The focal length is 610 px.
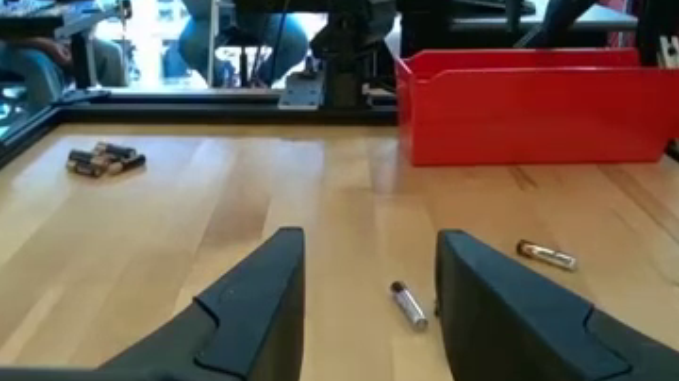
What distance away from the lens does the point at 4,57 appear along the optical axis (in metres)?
2.719

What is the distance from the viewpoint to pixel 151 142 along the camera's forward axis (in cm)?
68.6

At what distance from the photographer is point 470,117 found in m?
0.610

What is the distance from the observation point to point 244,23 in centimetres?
114.3

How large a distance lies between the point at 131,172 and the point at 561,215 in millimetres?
406

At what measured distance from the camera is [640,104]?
624 mm

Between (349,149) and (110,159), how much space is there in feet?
0.832

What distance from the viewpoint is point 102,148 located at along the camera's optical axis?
63.6 centimetres

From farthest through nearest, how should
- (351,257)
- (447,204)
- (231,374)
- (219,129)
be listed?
(219,129), (447,204), (351,257), (231,374)

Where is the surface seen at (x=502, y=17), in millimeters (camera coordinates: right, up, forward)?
(298, 318, 1125)

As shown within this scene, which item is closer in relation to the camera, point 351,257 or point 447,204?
point 351,257

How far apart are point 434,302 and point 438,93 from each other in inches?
9.77

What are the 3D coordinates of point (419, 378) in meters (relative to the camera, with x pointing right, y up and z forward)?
(0.043, -0.103, 0.348)

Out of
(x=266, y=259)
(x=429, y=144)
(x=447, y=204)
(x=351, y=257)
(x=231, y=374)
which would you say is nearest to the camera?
(x=231, y=374)

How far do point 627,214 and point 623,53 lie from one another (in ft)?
0.839

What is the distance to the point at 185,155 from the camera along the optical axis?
2.135 feet

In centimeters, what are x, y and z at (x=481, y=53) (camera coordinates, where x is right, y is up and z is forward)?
(15.8, 15.4, 68.9)

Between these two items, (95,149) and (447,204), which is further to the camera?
(95,149)

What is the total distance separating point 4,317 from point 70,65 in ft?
7.430

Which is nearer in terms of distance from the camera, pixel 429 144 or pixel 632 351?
pixel 632 351

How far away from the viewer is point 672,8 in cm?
69.6

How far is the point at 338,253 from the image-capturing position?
1.538 feet

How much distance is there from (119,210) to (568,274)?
36.7 centimetres
